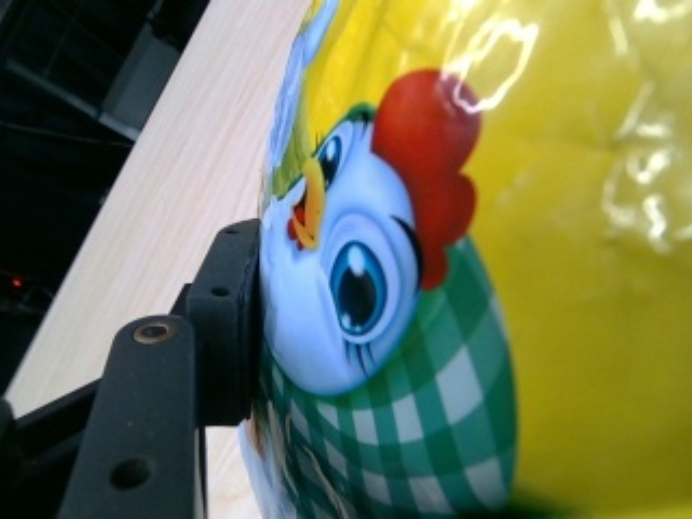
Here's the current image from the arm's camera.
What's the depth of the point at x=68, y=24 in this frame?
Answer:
1.540 metres
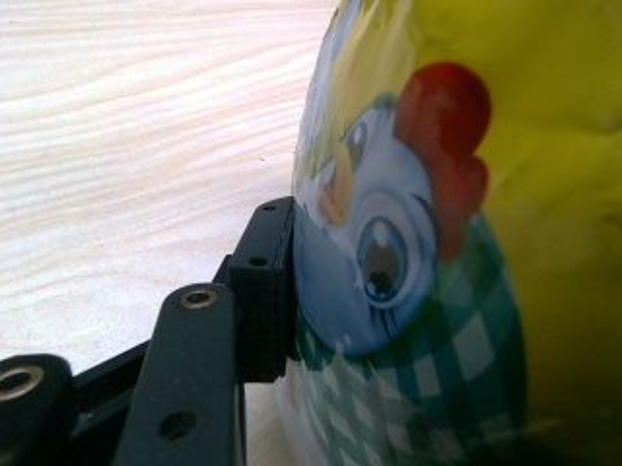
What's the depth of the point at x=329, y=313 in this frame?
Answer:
0.075 metres
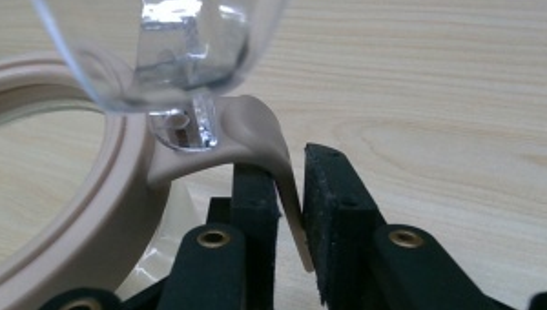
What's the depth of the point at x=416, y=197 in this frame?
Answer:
0.170 metres
